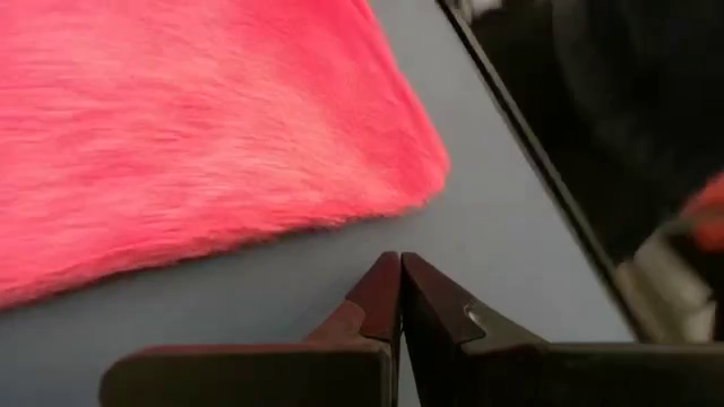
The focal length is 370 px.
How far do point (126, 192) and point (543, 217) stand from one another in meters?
0.17

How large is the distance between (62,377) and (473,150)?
16.0cm

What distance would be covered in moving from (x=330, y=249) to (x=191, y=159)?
0.05 m

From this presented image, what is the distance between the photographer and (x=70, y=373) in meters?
0.08

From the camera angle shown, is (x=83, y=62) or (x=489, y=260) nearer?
(x=83, y=62)

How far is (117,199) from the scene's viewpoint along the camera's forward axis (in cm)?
9.3

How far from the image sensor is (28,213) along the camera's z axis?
8.4 centimetres

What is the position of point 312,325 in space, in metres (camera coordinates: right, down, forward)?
(-0.015, 0.034, 0.105)

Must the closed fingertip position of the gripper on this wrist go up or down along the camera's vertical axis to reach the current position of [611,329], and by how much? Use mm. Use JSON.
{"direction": "down", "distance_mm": 37}

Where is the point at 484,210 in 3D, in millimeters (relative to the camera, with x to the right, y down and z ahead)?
(52, 1, 158)

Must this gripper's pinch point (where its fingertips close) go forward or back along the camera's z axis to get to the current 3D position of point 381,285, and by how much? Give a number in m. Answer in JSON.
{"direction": "back", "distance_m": 0.028}

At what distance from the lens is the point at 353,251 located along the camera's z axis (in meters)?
0.12

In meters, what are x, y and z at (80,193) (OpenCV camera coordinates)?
(-0.071, -0.003, 0.090)

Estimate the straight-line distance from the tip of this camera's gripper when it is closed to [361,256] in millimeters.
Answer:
17

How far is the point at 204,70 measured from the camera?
119 mm

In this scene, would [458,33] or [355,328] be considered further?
[458,33]

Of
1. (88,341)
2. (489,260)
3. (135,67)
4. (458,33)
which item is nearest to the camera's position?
(88,341)

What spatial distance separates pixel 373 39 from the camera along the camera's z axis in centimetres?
15.3

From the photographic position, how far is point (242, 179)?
0.11m

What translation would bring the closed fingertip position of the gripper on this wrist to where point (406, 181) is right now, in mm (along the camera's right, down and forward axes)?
(5, -29, 29)

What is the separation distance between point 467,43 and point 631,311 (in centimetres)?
16.2

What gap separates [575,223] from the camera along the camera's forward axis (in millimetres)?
185

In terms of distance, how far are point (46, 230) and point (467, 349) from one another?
95mm

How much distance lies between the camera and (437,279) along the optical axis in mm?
85

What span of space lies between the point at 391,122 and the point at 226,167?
0.218 ft

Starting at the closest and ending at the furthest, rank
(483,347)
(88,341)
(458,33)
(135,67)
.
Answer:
1. (483,347)
2. (88,341)
3. (135,67)
4. (458,33)

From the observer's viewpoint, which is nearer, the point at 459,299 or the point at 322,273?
the point at 459,299
